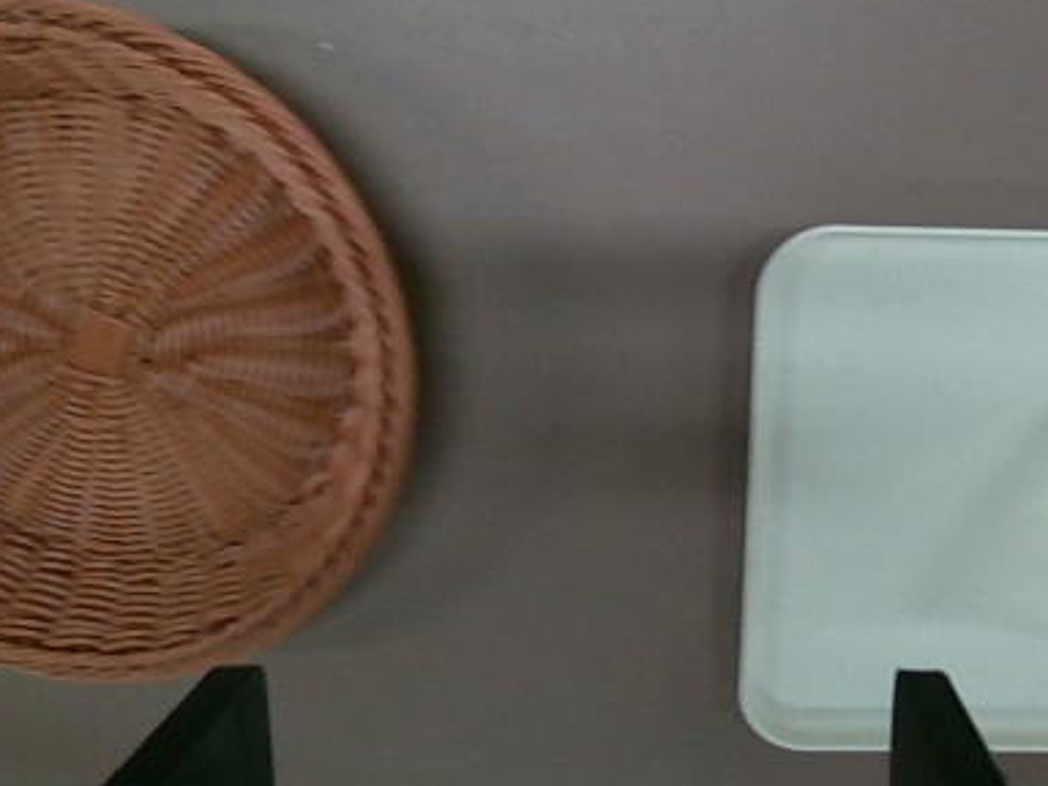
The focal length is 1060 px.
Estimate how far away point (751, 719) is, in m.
0.527
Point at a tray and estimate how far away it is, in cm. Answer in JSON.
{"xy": [904, 498], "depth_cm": 50.8}
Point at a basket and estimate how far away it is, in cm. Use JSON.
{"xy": [64, 331], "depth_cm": 47.6}
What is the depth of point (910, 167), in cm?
47.1
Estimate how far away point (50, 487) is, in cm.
49.3
